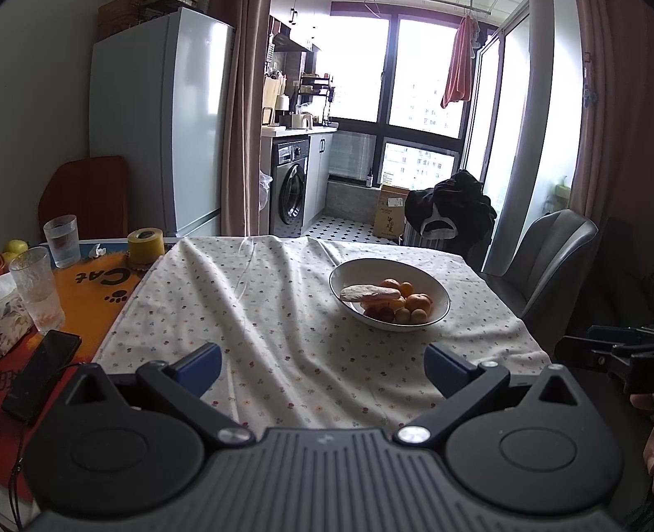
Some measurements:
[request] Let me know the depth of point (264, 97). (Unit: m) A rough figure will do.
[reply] Point (264, 97) appears at a camera distance of 1.59 metres.
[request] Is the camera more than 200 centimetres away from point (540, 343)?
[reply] no
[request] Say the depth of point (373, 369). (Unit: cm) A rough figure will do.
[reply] Point (373, 369) sits 38 centimetres from the camera.
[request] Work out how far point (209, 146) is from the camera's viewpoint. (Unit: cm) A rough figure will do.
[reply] Measured from the camera, point (209, 146) is 113 centimetres away.
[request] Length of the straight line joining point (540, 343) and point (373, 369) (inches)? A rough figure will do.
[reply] Going straight from point (540, 343) to point (373, 369) covers 44 inches.
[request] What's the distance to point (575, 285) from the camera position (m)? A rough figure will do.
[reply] The camera sees point (575, 285) at a depth of 1.05 metres.
